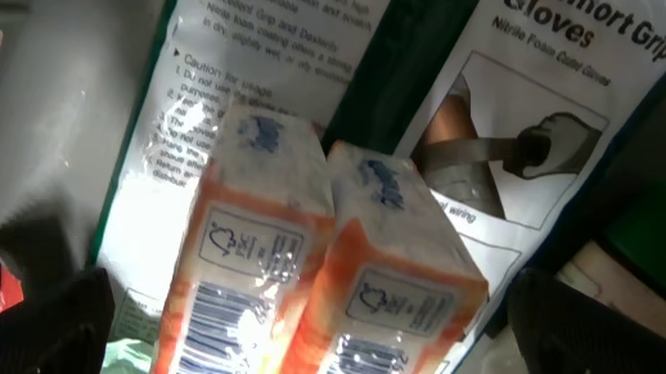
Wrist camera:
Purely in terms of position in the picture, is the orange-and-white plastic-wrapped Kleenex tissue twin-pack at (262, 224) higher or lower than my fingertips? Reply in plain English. The orange-and-white plastic-wrapped Kleenex tissue twin-pack at (262, 224) is higher in the picture.
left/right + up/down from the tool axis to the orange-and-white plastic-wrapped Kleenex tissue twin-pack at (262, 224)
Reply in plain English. Just 0.6 cm left and 3.1 cm up.
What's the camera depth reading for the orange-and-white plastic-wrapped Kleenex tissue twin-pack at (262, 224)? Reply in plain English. It's about 6.8 cm away.
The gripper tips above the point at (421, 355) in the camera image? Yes.
